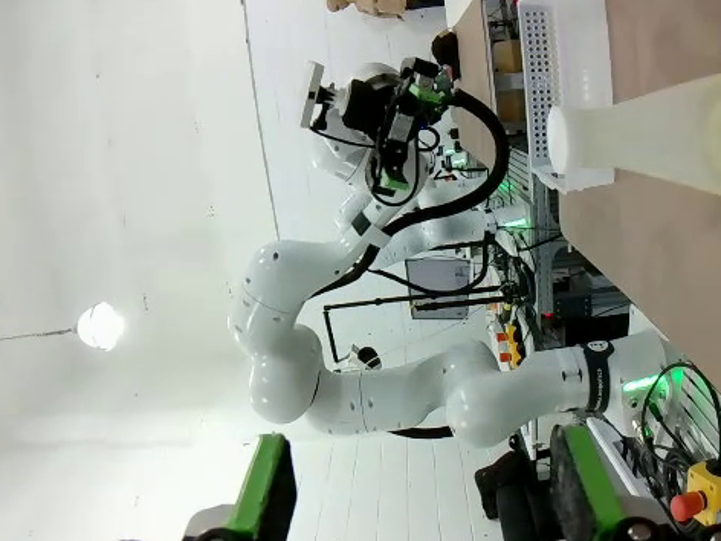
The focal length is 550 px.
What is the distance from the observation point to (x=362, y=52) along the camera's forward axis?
423.4 centimetres

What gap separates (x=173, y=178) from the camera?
4.29 meters

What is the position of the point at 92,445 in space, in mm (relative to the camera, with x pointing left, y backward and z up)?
(1999, -3601, -1250)

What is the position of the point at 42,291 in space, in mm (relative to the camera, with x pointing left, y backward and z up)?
(2771, -4246, -143)

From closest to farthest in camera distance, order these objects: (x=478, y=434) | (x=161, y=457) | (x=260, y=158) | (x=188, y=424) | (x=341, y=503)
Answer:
(x=478, y=434)
(x=341, y=503)
(x=161, y=457)
(x=188, y=424)
(x=260, y=158)

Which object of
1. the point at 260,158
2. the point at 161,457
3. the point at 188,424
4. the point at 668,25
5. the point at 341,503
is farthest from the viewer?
the point at 260,158

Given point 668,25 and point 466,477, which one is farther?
point 466,477

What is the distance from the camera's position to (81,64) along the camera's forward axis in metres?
3.90

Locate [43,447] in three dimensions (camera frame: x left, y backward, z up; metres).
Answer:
(2.434, -3.564, -1.287)

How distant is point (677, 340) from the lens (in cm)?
54.4

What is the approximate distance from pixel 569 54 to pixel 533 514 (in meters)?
2.55

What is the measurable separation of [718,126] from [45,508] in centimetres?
387.9

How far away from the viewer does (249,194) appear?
4.41 meters

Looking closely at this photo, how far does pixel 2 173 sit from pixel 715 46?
4744mm

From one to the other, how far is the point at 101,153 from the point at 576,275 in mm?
3715

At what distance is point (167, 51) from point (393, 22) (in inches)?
71.92

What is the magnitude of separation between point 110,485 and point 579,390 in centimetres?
335.5

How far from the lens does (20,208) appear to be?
4.02 meters

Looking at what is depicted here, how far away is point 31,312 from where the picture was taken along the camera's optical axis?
4134mm

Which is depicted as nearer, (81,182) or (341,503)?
(341,503)

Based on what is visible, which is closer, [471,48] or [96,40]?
[471,48]

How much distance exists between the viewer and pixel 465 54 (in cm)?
200.0

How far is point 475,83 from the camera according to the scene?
1.84 metres
